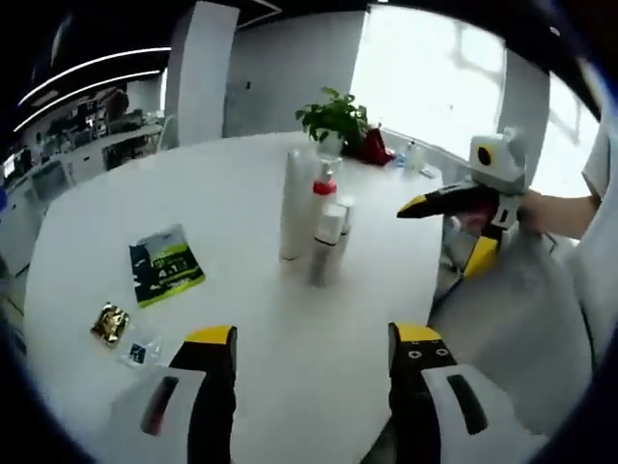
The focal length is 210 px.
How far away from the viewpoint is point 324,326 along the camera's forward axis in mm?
243

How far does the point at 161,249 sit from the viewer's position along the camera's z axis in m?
0.285

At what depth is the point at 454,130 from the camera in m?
1.673

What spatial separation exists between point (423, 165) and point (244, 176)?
1.172 meters

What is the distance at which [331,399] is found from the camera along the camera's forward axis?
163mm

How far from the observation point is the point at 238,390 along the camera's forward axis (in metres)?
0.156

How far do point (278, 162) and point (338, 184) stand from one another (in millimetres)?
262

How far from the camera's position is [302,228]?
272 mm

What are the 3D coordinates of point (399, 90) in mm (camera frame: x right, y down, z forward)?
(990, -1628, 1791)

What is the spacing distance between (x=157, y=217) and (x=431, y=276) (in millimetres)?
589

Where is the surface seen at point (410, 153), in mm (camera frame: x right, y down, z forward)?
(687, -554, 1250)

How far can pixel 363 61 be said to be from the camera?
1789mm

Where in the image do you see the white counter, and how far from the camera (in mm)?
(222,184), 531 mm

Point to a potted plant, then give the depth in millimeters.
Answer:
(335, 121), 860 millimeters

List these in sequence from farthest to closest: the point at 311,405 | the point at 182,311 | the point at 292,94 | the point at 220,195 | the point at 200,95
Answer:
the point at 292,94 → the point at 200,95 → the point at 220,195 → the point at 182,311 → the point at 311,405

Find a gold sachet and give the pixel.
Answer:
[110,322]

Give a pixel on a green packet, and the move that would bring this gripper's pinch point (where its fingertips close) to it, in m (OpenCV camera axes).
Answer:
(166, 264), offset (-0.232, 0.001, 0.140)

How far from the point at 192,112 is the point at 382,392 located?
307.9 cm

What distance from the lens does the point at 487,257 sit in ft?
0.538

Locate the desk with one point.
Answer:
[241, 319]

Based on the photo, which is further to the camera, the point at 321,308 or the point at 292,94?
the point at 292,94

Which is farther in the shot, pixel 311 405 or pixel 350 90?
pixel 350 90
